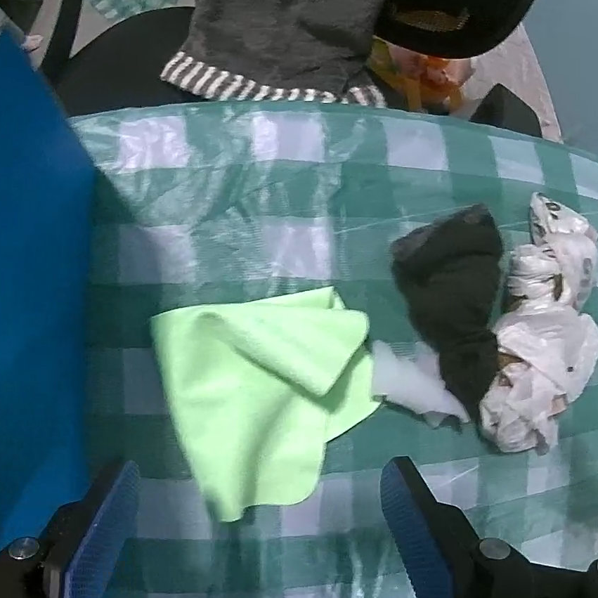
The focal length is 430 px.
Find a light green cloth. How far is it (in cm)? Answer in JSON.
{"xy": [261, 380], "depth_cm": 18.3}
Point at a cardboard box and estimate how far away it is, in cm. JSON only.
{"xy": [12, 199], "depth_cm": 11.0}
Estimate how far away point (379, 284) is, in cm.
19.9
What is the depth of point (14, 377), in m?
0.12
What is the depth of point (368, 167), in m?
0.20
